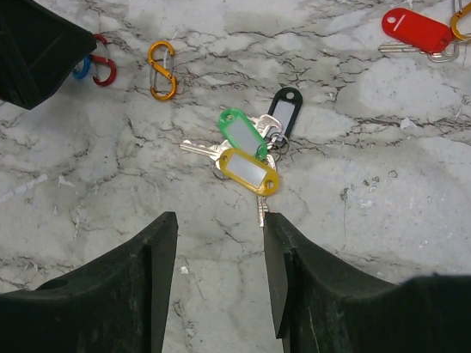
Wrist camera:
Moving the red-tagged key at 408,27 over to the red carabiner requires a horizontal shift in the frame to the left.
Along the image's vertical axis, the red carabiner is displaced from the green tag at 236,127 in this direction: up.
Along the image's vertical axis, the red carabiner is displaced from the yellow tag at 240,167 in this direction: up.
Horizontal move in the image needed to bring the red-tagged key to the green tag at 236,127: left.
To place the red carabiner at the yellow tag at 240,167, the robot would have to move it horizontally to the right in the image.
The red-tagged key is the target; the vertical direction the yellow tag at 240,167 needs to travel in the image is up.
